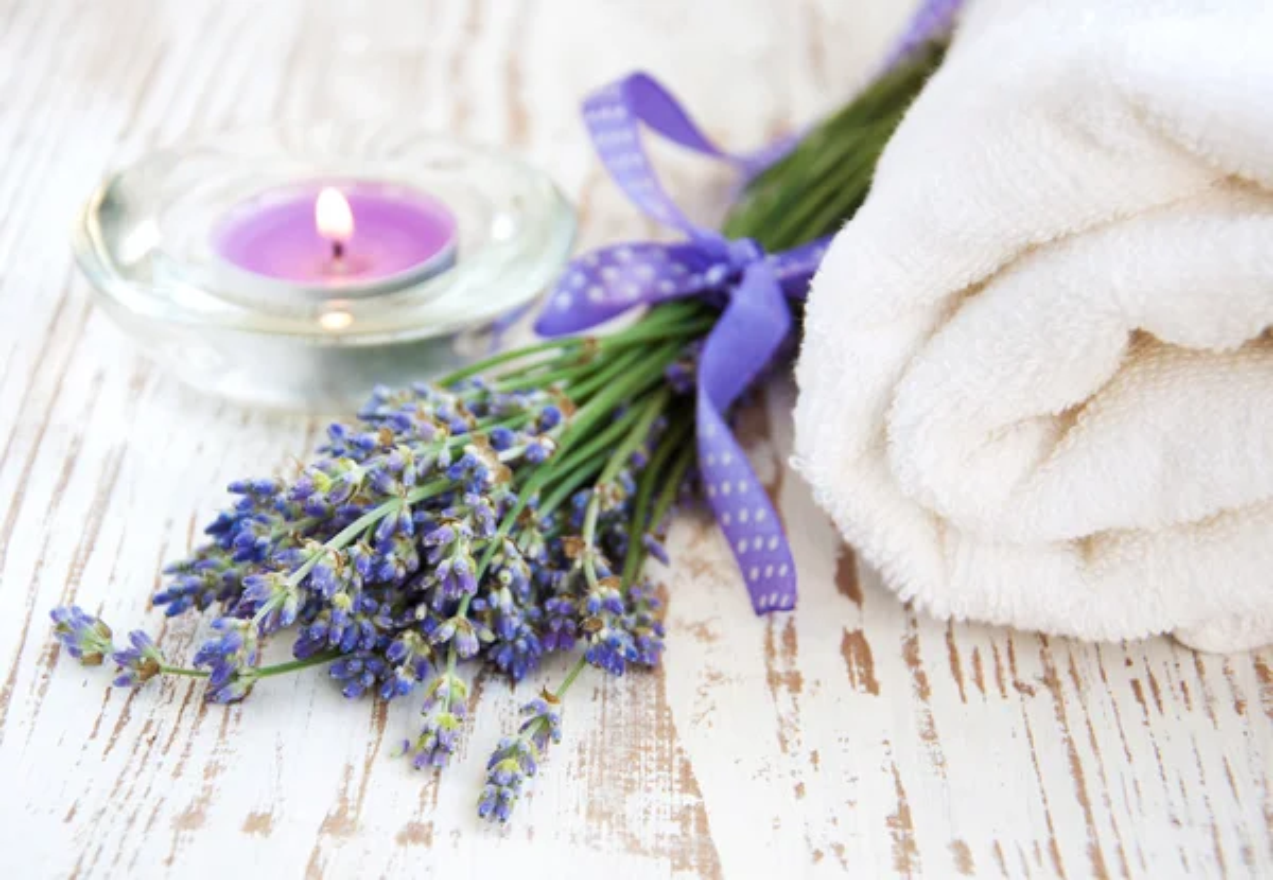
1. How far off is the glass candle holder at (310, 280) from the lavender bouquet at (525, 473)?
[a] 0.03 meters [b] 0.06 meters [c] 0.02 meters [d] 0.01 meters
b
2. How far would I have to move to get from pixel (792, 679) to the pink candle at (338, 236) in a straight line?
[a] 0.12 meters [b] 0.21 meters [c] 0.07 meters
a
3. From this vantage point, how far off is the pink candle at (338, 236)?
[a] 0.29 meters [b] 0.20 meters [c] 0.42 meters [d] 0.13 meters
c
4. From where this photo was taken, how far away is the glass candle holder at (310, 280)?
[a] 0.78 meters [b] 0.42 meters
b
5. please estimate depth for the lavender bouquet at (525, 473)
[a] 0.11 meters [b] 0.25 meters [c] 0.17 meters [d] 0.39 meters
d
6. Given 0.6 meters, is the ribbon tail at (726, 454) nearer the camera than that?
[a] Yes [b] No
a
